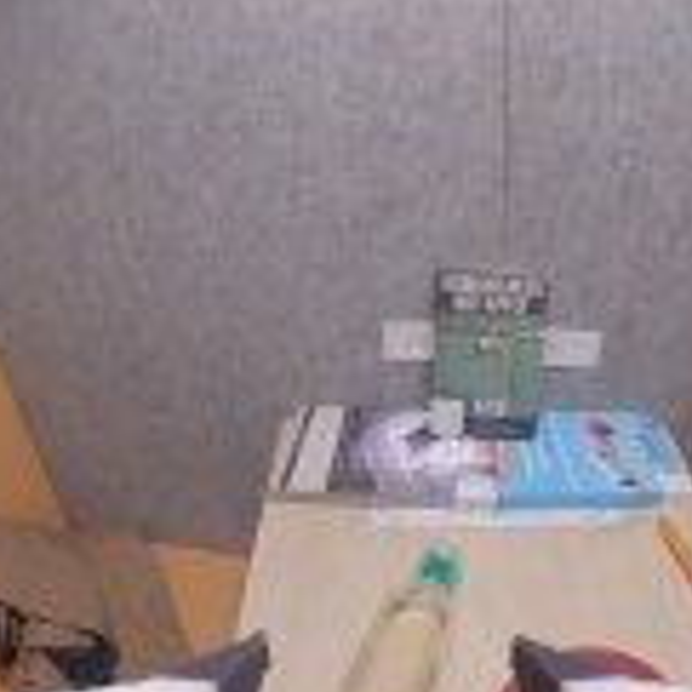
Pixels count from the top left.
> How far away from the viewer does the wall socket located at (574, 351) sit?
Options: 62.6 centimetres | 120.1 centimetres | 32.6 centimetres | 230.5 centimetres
62.6 centimetres
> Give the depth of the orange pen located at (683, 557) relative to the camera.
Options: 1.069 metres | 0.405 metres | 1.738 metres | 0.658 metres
0.405 metres
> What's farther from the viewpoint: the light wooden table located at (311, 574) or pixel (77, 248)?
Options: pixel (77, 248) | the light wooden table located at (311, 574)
pixel (77, 248)
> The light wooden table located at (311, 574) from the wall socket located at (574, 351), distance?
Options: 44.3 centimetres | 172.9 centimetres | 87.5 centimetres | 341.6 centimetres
44.3 centimetres
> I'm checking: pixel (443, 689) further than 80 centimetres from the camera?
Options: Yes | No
No
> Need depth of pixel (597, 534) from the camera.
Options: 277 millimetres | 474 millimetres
474 millimetres
